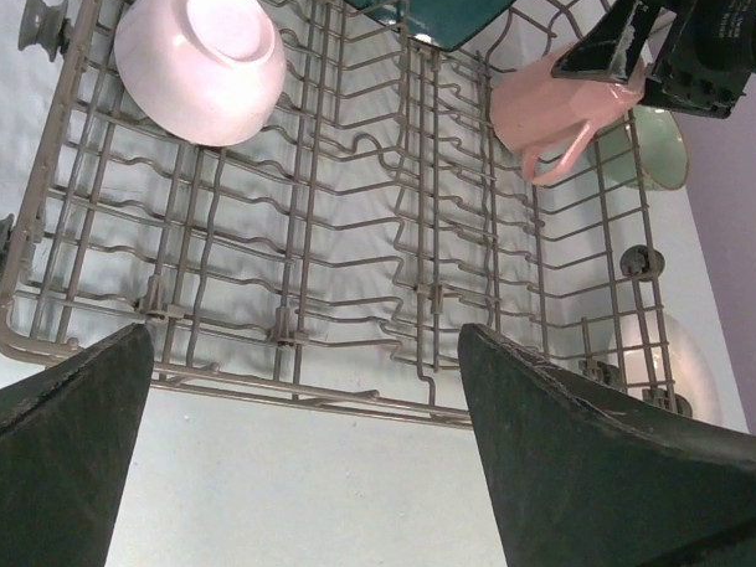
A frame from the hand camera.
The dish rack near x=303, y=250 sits 229 millimetres from the gripper's fingertips.
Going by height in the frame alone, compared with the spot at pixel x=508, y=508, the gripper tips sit higher.
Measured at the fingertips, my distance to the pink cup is 414 millimetres.
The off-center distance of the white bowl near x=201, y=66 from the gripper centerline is 59 millimetres to the left.
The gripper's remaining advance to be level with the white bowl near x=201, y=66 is 206 millimetres.
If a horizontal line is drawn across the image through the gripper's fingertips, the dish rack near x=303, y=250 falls above it.
